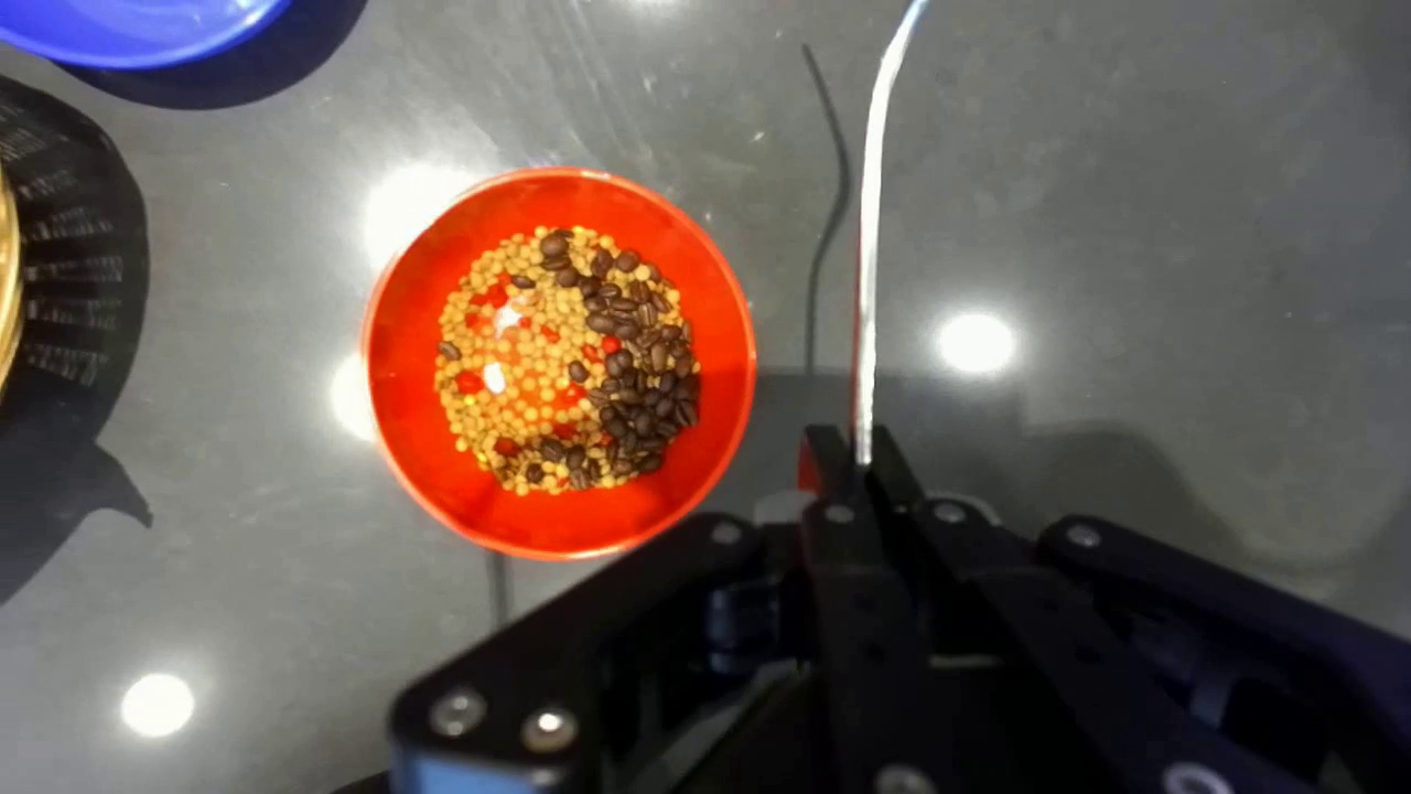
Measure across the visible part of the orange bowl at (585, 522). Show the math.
Actual span: about 14.0 cm
Edge pixels: (420, 502), (702, 230)
Span in pixels = sqrt((702 - 420)^2 + (502 - 230)^2) = 392 px
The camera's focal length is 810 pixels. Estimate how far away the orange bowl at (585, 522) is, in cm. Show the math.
Depth = focal length * actual span / span in pixels = 810 * 14.0 / 392 = 28.9 cm
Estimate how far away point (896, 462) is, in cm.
14.9
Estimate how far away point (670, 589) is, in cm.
10.6
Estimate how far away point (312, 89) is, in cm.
30.9
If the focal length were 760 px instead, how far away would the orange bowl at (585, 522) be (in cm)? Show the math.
Depth = focal length * actual span / span in pixels = 760 * 14.0 / 392 = 27.1 cm
